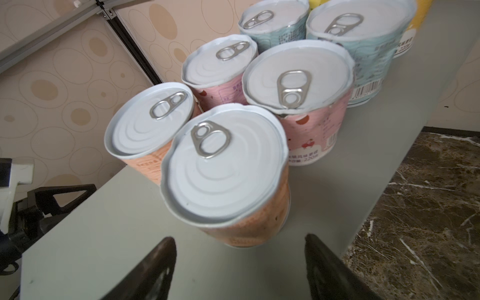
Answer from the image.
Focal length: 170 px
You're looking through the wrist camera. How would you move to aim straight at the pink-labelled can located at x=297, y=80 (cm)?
right: 4, up: 7
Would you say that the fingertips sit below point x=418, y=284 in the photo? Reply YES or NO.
NO
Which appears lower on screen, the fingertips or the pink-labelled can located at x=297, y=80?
the fingertips
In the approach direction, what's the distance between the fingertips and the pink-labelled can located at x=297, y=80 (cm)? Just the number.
6
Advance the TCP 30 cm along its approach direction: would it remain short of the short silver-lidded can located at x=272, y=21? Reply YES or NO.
NO
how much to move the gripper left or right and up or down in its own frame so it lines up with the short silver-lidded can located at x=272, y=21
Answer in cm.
right: 4, up: 12
